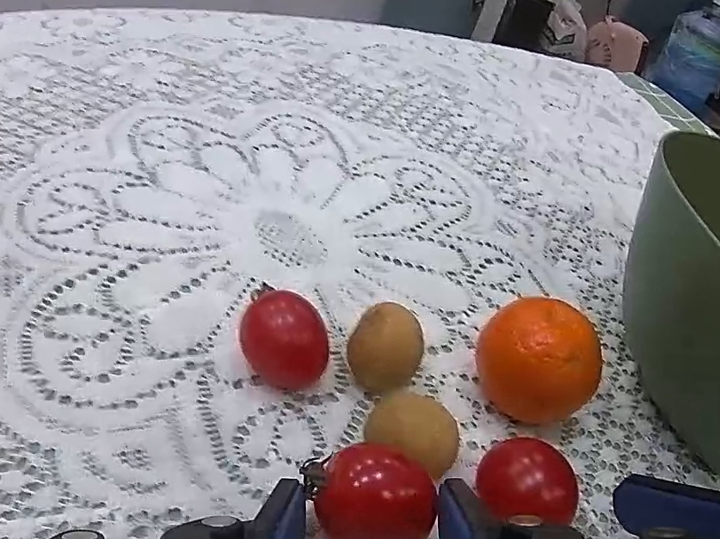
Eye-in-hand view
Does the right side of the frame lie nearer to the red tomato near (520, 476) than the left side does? yes
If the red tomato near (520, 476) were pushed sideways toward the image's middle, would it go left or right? left
